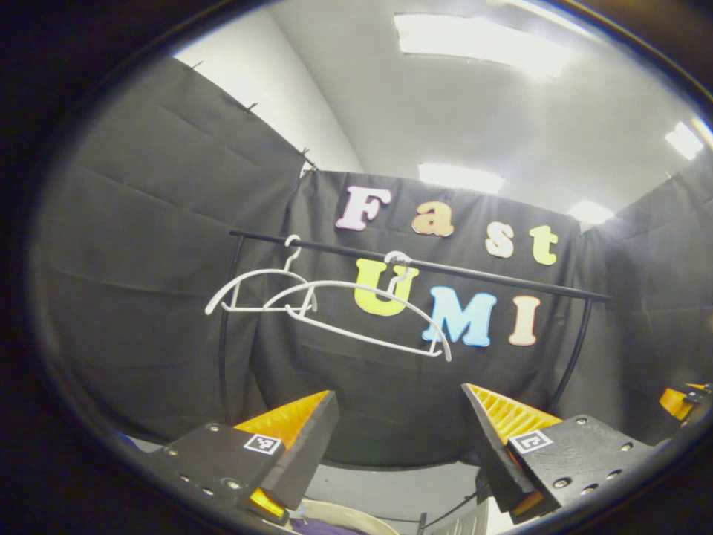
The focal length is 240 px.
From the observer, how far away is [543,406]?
64.8 centimetres

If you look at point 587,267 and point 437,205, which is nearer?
point 587,267

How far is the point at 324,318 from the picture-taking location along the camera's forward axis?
131.0cm

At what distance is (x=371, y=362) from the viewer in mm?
1116

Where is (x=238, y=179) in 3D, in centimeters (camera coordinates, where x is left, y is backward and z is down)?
(72.6, -120.1, -58.6)

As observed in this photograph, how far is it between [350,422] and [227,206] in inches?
58.56

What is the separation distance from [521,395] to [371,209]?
1467mm

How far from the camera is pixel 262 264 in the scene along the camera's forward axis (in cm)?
141.5

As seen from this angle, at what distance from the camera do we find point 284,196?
1.575 metres

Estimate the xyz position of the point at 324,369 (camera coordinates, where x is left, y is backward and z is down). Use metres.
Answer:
(0.193, -1.184, 0.630)

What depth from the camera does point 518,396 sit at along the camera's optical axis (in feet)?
2.406

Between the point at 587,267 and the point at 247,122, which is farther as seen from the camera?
the point at 247,122

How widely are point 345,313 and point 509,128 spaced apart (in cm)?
261.6

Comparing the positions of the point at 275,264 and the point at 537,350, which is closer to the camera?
the point at 537,350

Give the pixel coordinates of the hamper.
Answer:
(351, 511)

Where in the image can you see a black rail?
(437, 268)

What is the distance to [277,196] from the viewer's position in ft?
4.954

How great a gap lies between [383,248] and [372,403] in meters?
0.990

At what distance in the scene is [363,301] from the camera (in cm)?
129.9
